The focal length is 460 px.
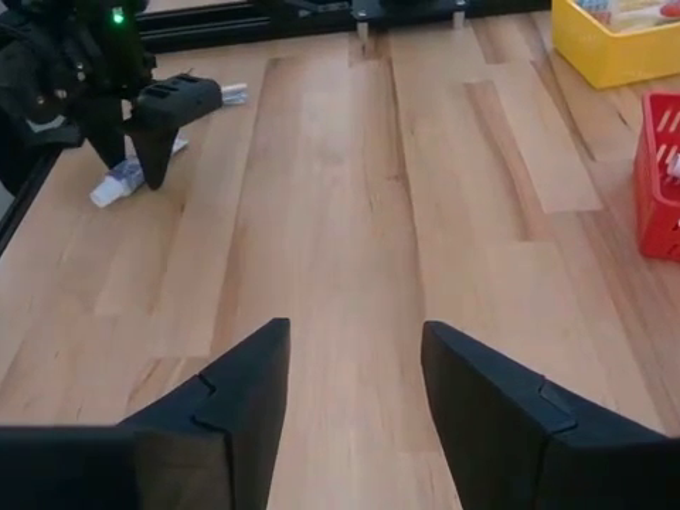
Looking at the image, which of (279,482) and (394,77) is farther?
(394,77)

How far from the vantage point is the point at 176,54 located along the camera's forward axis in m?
0.545

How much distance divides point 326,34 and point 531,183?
317mm

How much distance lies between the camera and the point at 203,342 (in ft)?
0.959

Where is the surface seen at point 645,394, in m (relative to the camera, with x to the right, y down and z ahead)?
(0.163, 0.074, 0.249)

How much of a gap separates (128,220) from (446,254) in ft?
0.835

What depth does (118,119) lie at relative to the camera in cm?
37.0

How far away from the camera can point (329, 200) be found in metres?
0.363

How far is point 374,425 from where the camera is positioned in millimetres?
250

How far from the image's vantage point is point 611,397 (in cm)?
24.9

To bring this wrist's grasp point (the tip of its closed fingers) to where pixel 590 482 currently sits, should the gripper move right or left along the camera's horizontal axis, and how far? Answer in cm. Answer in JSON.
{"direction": "right", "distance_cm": 2.2}

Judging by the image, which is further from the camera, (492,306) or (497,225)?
(497,225)

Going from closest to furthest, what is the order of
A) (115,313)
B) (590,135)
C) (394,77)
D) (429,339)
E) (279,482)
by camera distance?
1. (429,339)
2. (279,482)
3. (115,313)
4. (590,135)
5. (394,77)

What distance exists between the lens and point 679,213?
0.262 meters

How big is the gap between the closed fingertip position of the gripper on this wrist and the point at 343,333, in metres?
0.181

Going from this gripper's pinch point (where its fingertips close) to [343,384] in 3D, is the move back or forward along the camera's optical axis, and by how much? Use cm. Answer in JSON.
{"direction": "forward", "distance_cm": 15.7}

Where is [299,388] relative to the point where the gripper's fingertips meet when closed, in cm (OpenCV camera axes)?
(-3.0, 5.9, 15.8)

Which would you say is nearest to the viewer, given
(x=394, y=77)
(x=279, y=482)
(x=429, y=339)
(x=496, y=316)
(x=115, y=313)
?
(x=429, y=339)

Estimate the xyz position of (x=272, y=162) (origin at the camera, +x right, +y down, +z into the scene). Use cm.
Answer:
(-5.9, -8.1, 39.9)

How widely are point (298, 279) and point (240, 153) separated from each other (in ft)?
0.513

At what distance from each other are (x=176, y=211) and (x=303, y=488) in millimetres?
237

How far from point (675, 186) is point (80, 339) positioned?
0.428 m

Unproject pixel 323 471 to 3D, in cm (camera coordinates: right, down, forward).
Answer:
(-0.9, 11.3, 23.8)

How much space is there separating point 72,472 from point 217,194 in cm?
36.3

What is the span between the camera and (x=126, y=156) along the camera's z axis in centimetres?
39.4

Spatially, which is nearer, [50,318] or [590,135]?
[50,318]

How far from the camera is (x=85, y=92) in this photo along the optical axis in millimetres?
308
